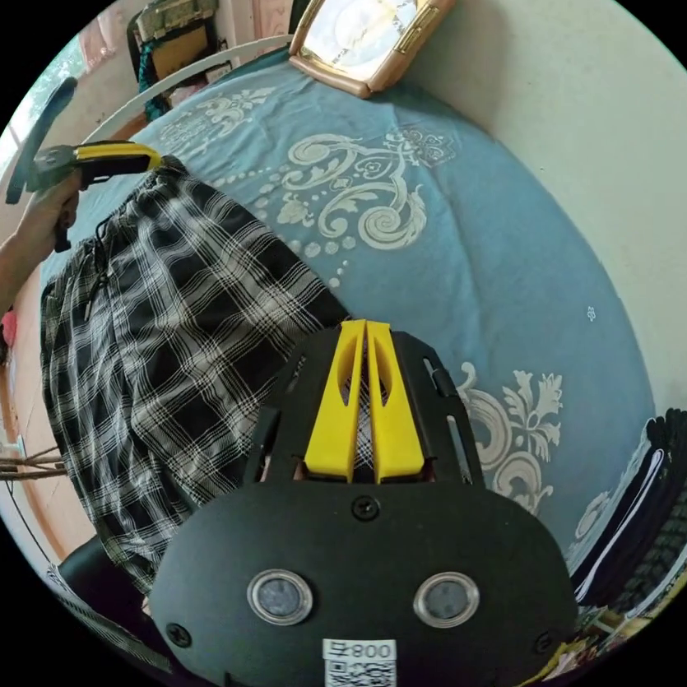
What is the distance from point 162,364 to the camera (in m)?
0.213

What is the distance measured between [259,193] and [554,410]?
465mm

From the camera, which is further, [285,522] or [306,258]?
[306,258]

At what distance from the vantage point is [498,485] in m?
0.201

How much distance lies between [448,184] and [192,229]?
337mm

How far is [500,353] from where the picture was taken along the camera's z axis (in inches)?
8.59

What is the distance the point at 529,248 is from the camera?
0.232 metres

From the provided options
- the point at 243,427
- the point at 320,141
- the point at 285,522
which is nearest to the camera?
the point at 285,522

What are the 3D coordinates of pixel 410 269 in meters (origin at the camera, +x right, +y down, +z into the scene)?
(0.071, -0.079, 0.231)

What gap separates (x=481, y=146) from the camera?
255 millimetres

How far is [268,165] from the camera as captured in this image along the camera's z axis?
25.4cm

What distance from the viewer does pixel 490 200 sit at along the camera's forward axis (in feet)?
0.791

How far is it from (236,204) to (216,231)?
0.046 metres

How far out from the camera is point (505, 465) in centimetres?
20.3

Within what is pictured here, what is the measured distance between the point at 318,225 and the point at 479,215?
0.675ft

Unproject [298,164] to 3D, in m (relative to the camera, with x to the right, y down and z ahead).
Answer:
(-0.067, -0.239, 0.253)

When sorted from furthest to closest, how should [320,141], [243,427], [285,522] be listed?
[320,141] → [243,427] → [285,522]

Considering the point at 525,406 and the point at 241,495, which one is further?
the point at 525,406

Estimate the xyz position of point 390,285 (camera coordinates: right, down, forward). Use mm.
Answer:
(48, -60, 230)

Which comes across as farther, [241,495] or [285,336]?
[285,336]

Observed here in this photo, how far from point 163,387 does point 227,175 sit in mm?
284

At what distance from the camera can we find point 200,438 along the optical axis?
0.205 meters

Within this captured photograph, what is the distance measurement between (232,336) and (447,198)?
0.302 meters
